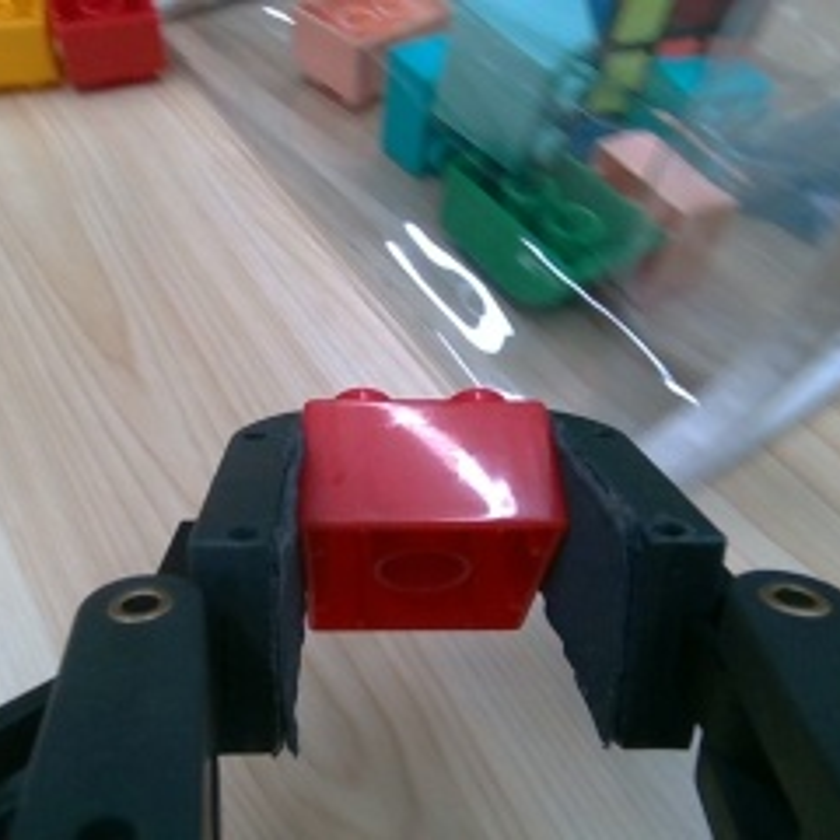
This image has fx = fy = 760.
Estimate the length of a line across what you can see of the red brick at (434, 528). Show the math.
Physical size ≈ 2.8 cm
Opposite edges: (434, 400), (434, 628)
Size in pixels = 628 - 400 = 228 px
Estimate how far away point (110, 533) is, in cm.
15.6
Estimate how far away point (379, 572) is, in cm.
8.8
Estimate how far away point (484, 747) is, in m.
0.135
